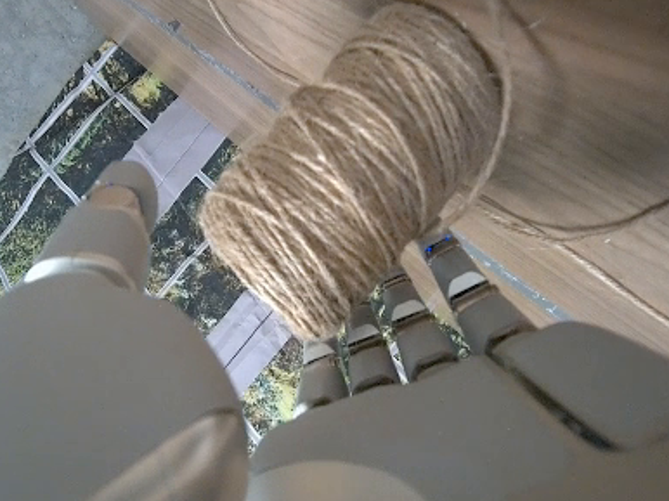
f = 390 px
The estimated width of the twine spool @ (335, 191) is 63 mm.
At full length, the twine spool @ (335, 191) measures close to 104 mm.
